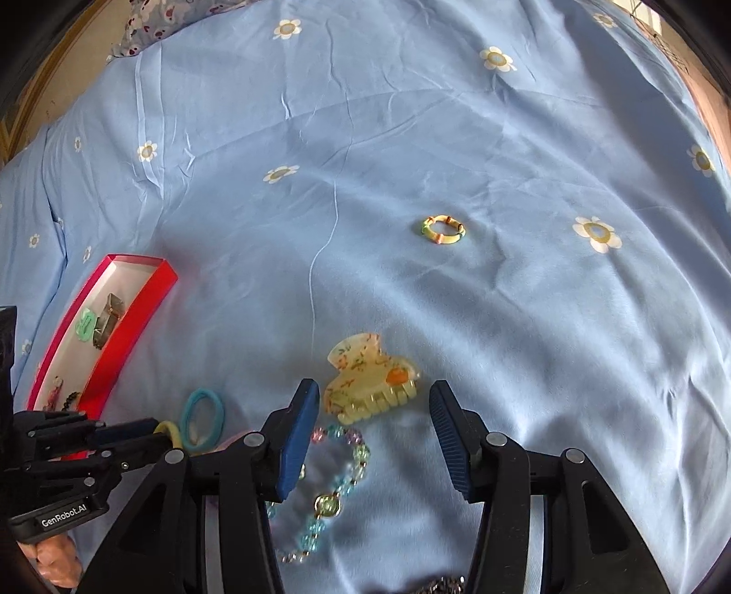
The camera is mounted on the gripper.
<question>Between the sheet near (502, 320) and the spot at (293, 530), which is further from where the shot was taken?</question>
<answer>The sheet near (502, 320)</answer>
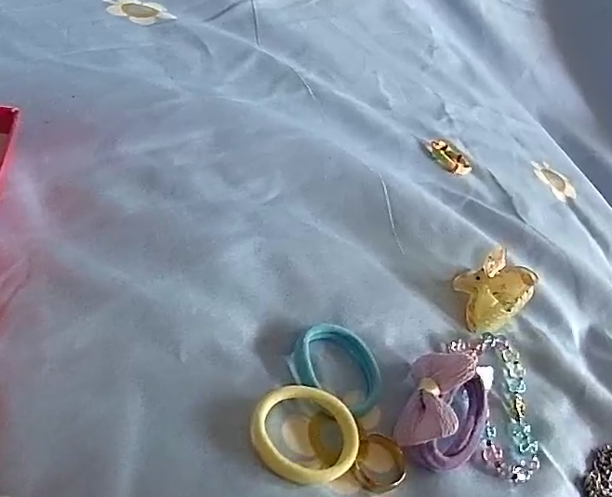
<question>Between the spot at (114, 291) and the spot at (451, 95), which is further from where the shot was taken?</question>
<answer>The spot at (451, 95)</answer>
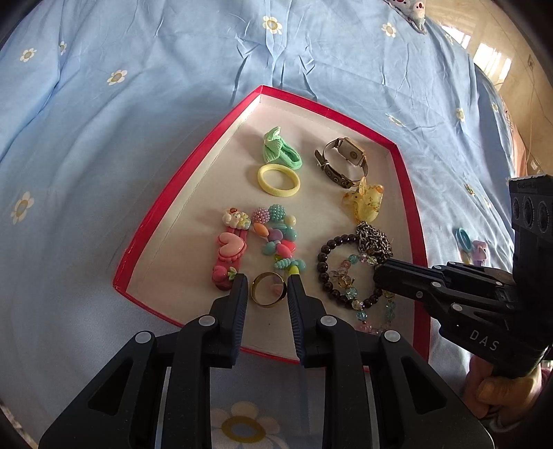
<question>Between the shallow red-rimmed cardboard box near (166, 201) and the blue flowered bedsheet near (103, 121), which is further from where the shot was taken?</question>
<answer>The blue flowered bedsheet</answer>
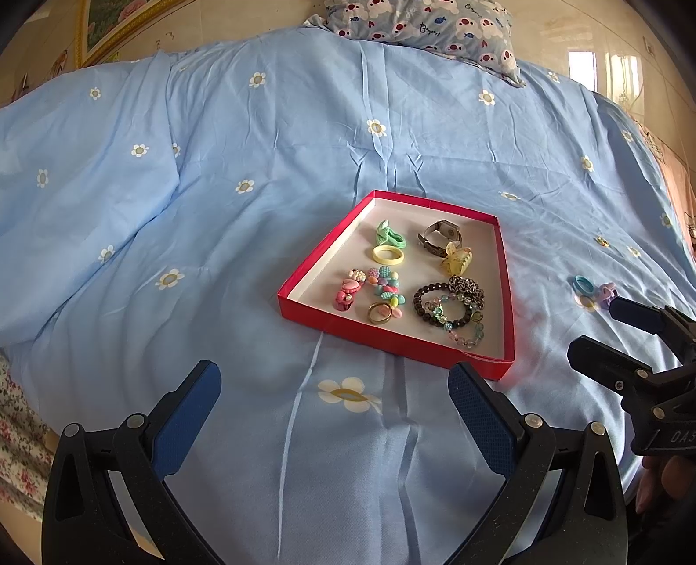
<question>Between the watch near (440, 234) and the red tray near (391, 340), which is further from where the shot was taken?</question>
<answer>The watch</answer>
